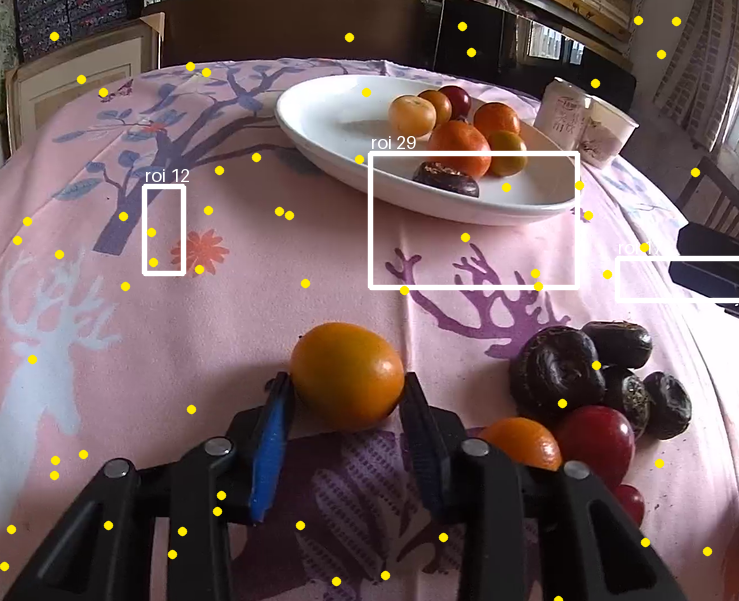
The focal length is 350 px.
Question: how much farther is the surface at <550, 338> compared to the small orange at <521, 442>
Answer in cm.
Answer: Approx. 4.2 centimeters.

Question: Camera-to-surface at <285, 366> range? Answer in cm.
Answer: Approx. 13.3 centimeters.

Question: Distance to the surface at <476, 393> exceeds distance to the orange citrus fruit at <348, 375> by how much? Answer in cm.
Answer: Approx. 3.7 centimeters.

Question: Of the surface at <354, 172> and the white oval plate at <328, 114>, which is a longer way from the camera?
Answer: The white oval plate at <328, 114>.

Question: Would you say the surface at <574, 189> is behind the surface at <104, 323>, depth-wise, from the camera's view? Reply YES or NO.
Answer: YES.

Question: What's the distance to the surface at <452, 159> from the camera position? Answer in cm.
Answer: Approx. 21.2 centimeters.

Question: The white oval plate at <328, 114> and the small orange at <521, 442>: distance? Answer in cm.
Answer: Approx. 28.5 centimeters.

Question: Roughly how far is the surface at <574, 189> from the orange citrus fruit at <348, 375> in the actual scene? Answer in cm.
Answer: Approx. 22.6 centimeters.

